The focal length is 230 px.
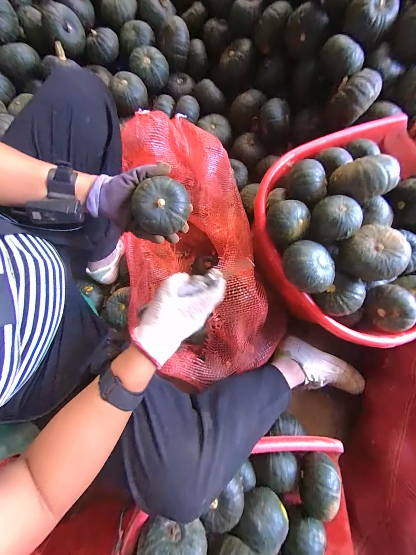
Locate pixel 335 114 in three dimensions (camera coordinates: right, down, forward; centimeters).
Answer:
(30.8, -39.9, 53.2)

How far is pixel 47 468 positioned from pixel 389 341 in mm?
574

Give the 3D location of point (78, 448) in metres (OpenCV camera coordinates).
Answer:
(-0.164, 0.211, 0.307)

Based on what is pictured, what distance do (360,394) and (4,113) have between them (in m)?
1.133

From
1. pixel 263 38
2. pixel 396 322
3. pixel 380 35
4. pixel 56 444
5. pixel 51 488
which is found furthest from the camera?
pixel 263 38

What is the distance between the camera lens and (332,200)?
1.318ft

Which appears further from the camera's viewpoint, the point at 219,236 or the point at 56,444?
the point at 219,236

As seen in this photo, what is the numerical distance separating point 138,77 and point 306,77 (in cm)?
45.8

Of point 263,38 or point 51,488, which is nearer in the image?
point 51,488

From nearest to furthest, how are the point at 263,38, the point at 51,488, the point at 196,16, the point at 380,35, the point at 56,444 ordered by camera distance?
the point at 51,488 < the point at 56,444 < the point at 380,35 < the point at 263,38 < the point at 196,16

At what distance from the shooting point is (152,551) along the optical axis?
37.0 centimetres

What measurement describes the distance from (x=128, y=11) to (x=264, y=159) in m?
0.609

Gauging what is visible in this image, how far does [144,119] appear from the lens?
0.540 metres

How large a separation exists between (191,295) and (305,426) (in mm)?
497

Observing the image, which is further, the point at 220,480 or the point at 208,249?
the point at 208,249

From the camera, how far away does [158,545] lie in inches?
14.70

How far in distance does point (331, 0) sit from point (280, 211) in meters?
0.541

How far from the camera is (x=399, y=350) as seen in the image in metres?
0.528

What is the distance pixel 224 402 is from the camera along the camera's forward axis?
434mm

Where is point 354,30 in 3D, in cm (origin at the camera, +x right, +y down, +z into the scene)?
(34.4, -58.8, 50.3)

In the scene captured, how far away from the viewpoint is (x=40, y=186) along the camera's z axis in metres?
0.325

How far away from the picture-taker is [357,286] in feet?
1.397

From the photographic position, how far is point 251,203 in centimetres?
66.0
